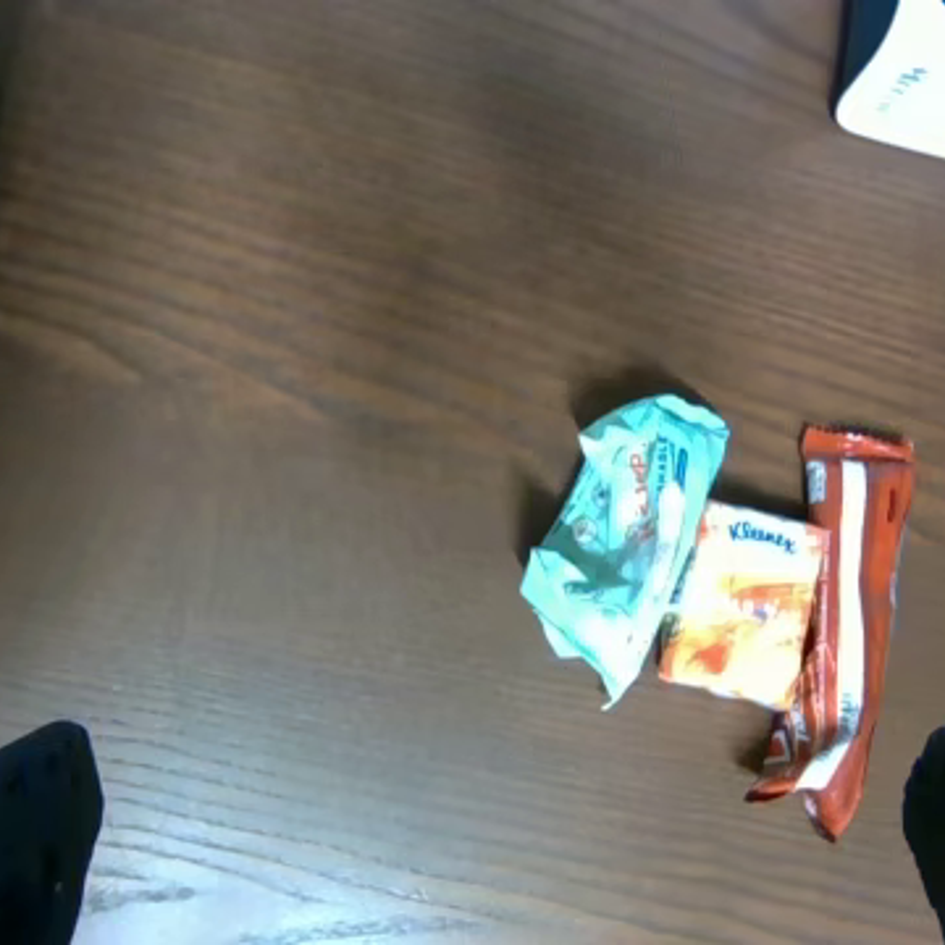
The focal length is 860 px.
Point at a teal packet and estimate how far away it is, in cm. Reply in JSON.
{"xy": [605, 565], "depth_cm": 31.5}
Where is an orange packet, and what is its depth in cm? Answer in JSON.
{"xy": [862, 463], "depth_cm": 36.2}
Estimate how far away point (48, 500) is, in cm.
32.0
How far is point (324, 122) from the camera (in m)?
0.355
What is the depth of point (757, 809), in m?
0.354
